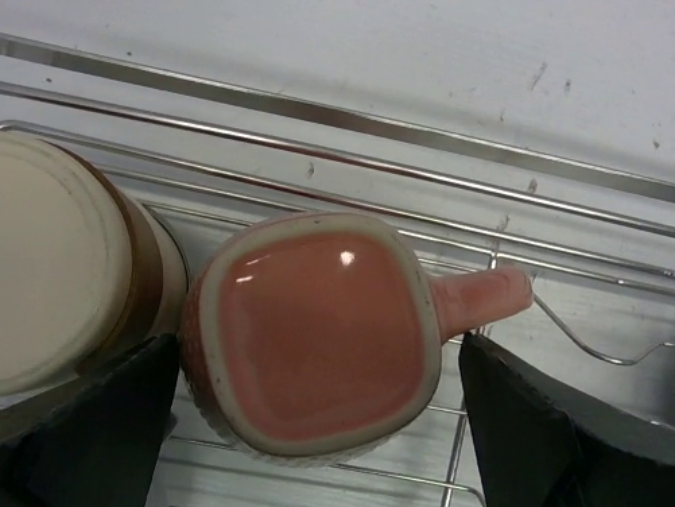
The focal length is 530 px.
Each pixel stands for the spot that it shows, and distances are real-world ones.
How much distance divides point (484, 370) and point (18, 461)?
0.10 m

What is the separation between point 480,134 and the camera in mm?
255

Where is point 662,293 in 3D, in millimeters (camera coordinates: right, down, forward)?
(163, 20, 259)

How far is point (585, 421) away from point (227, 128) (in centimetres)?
20.1

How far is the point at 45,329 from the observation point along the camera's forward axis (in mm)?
123

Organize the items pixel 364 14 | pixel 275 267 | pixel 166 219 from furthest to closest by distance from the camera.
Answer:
pixel 364 14
pixel 166 219
pixel 275 267

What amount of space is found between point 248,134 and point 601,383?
0.682ft

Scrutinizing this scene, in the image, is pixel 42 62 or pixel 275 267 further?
pixel 42 62

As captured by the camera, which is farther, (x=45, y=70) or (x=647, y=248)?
(x=647, y=248)

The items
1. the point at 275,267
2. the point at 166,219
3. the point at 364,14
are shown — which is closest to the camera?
the point at 275,267

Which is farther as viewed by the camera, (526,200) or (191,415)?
(526,200)

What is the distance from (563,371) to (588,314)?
0.100ft

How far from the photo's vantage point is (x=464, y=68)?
256 mm

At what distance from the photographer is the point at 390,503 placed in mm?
239

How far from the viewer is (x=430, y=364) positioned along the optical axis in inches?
4.76

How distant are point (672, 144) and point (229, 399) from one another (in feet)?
0.86

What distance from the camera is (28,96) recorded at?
0.763ft

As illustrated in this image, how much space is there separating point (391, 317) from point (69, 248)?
78 millimetres

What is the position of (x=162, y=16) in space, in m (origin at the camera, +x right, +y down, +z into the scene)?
(-0.079, -0.106, 0.242)

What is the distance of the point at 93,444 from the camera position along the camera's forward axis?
0.10m

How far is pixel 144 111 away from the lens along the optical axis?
0.24 metres

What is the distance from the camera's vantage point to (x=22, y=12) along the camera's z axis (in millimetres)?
236

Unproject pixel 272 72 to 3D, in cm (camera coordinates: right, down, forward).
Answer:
(-3.0, -8.3, 24.6)
